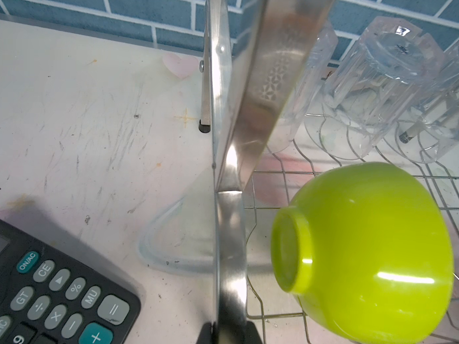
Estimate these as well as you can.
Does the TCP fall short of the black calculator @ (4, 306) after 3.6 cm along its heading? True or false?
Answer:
True.
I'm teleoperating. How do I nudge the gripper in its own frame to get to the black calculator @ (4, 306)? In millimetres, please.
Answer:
Move the gripper 168 mm left, 53 mm down and 59 mm forward.
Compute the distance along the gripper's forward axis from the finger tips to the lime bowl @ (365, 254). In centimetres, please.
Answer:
1.1 cm ahead.
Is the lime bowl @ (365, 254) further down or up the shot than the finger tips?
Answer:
In the shot, the lime bowl @ (365, 254) appears further up.
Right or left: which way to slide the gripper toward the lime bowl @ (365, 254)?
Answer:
Should be right.
